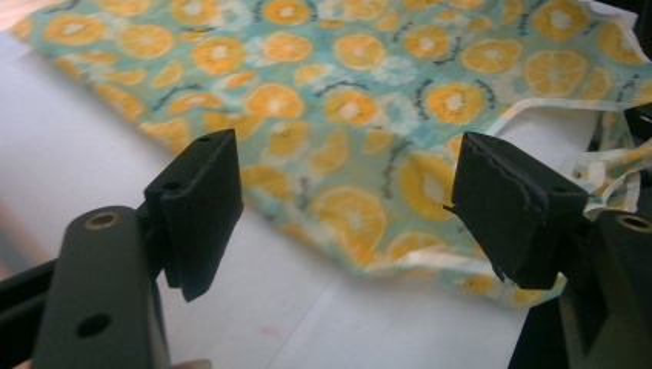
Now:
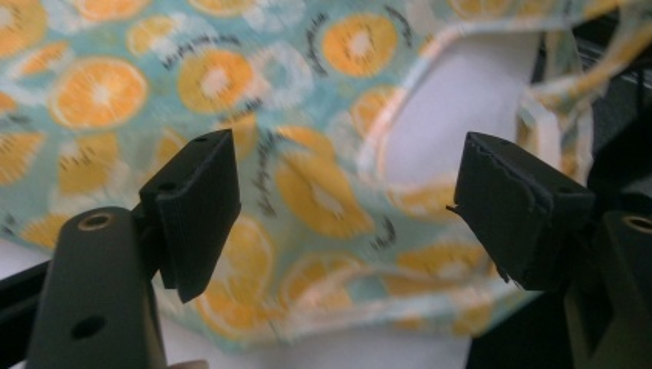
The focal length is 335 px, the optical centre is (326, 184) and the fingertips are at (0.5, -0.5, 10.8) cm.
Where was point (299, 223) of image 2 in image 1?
[407, 206]
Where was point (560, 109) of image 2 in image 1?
[610, 172]
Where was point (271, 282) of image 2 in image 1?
[382, 242]
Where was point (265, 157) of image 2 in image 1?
[395, 155]
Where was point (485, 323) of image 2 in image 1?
[538, 295]
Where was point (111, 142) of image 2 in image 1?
[301, 126]
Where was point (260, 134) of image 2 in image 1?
[396, 139]
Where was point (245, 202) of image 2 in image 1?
[372, 185]
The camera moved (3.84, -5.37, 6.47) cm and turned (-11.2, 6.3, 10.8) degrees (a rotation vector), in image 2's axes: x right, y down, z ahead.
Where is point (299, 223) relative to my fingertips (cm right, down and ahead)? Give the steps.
In image 1: (407, 206)
Lens distortion: small
With the camera's turn undone = (407, 206) rotated by (11.2, -6.3, -10.8) degrees = (366, 129)
Disparity in y = 129 − 223 = -94 px
Pixels from centre = 129 − 184 = -55 px
Depth = (focal length × move down − pixels from centre × move ahead) ÷ disparity = (335 × (-5.37) − (-55) × 6.47) ÷ (-94) = (-1798.95 − (-355.85)) ÷ (-94) = -1443.1 ÷ (-94) = 15.4 cm
Right of the camera = (x − centre x) × depth ÷ focal length = (299 − 326) × 15.4 ÷ 335 = -1.2 cm
Down from the camera = (y − centre y) × depth ÷ focal length = (223 − 184) × 15.4 ÷ 335 = 1.8 cm
From the fingertips = (right, down, depth) − fingertips = (-1.2, 1.8, 15.4) − (0.5, -0.5, 10.8) = (-1.7, 2.3, 4.6) cm
Is that point where the fingertips would close? no
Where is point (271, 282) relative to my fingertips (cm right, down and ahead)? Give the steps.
In image 1: (382, 242)
Lens distortion: small
With the camera's turn undone = (382, 242) rotated by (11.2, -6.3, -10.8) degrees = (348, 168)
Disparity in y = 168 − 282 = -114 px
Pixels from centre = 168 − 184 = -16 px
Depth = (focal length × move down − pixels from centre × move ahead) ÷ disparity = (335 × (-5.37) − (-16) × 6.47) ÷ (-114) = (-1798.95 − (-103.52)) ÷ (-114) = -1695.43 ÷ (-114) = 14.9 cm
Right of the camera = (x − centre x) × depth ÷ focal length = (271 − 326) × 14.9 ÷ 335 = -2.4 cm
Down from the camera = (y − centre y) × depth ÷ focal length = (282 − 184) × 14.9 ÷ 335 = 4.4 cm
From the fingertips = (right, down, depth) − fingertips = (-2.4, 4.4, 14.9) − (0.5, -0.5, 10.8) = (-2.9, 4.9, 4.1) cm
Is that point where the fingertips would close? no
